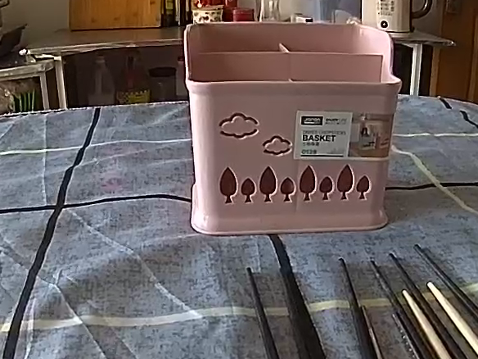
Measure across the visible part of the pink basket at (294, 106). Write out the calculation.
Real span ≈ 13.7 cm
Opposite edges: (192, 130), (392, 123)
Apparent span = √((392 − 192)² + (130 − 123)²) = 200 px
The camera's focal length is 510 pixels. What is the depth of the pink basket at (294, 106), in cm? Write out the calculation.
Distance from the camera = focal length × real span ÷ apparent span = 510 × 13.7 ÷ 200 = 34.9 cm
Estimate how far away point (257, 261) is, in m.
0.321
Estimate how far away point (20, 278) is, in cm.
30.3
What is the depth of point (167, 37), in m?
1.300
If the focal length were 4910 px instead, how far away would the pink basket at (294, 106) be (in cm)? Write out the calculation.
Distance from the camera = focal length × real span ÷ apparent span = 4910 × 13.7 ÷ 200 = 336.3 cm
